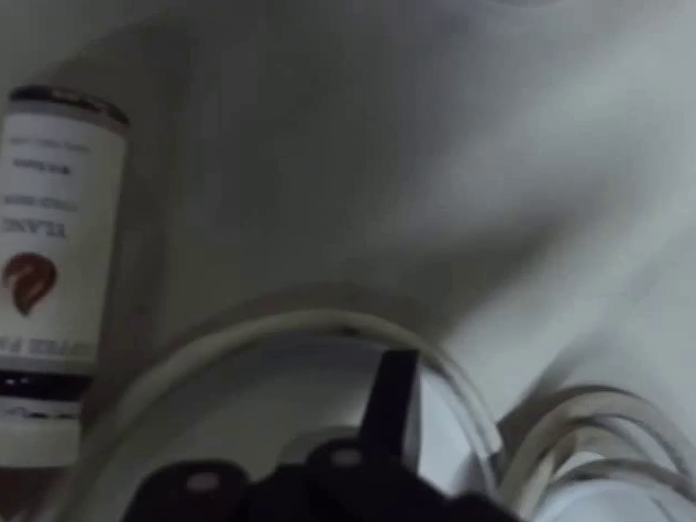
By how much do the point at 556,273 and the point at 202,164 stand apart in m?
0.12

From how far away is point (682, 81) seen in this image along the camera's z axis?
28.9 cm

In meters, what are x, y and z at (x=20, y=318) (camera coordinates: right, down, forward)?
(-0.064, 0.012, 0.176)

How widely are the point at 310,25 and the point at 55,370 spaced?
11.4 centimetres

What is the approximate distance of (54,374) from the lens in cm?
17.8

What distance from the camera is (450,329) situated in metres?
0.24

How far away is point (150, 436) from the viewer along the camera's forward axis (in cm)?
20.4

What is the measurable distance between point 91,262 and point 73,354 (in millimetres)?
20

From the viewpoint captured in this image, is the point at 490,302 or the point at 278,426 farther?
the point at 490,302

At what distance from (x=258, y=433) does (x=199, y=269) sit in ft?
0.15

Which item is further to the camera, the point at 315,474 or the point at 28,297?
the point at 28,297

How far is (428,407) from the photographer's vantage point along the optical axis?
0.23 m

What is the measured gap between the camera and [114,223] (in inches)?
7.53

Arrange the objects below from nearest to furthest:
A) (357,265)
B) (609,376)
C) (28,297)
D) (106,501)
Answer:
(28,297), (106,501), (357,265), (609,376)

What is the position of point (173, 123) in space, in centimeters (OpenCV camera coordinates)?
(-4.3, -3.4, 21.5)

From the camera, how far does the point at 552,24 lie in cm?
26.6

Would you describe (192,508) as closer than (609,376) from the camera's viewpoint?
Yes

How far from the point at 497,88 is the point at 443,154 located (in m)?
0.03

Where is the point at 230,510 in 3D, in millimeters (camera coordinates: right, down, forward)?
(-14, 32, 105)

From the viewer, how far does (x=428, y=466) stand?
23.3 cm

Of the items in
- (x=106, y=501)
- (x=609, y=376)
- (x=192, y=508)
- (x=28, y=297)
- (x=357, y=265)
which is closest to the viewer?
(x=192, y=508)

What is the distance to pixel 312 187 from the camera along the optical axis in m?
0.23
